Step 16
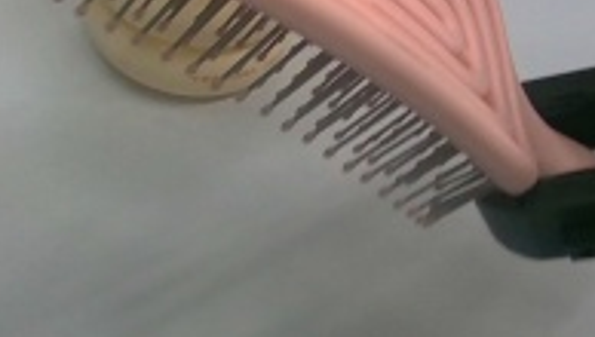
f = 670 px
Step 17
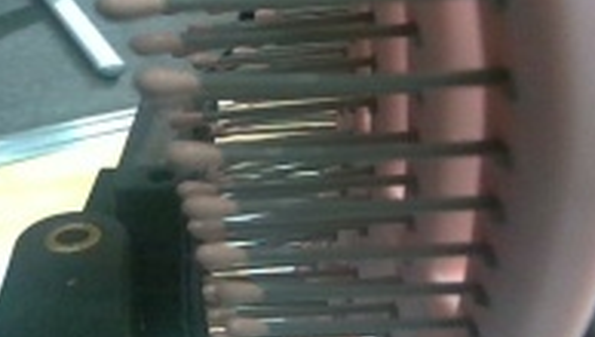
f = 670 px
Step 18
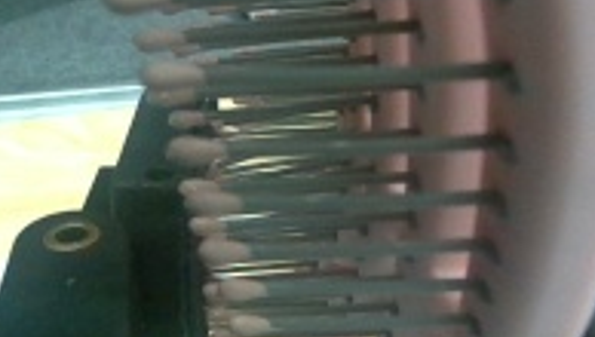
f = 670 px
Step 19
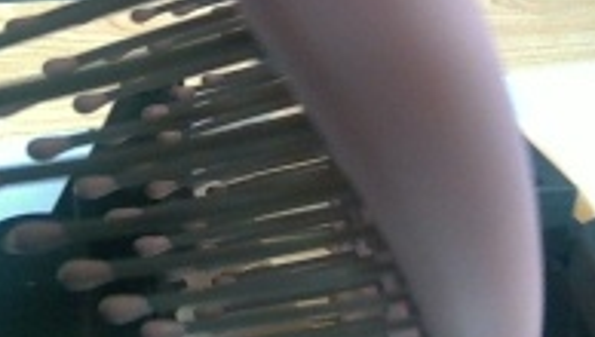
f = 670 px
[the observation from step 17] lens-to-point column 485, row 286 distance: 2.5 inches
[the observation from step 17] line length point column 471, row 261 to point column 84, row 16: 73.2 inches
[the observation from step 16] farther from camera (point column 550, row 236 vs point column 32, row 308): Point column 32, row 308
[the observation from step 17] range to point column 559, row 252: 2.3 inches
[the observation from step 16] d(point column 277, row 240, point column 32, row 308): 3.9 inches
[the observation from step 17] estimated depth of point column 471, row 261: 2.5 inches
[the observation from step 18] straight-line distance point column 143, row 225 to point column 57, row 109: 46.1 inches
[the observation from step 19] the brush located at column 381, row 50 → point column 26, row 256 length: 1.7 inches
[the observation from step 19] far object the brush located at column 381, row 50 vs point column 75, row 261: Point column 75, row 261
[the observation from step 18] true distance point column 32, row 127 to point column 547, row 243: 12.5 inches
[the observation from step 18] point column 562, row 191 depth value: 2.2 inches
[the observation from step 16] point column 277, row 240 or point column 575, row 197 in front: Point column 575, row 197
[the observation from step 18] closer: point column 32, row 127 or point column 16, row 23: Point column 32, row 127
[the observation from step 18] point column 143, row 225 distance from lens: 3.2 inches
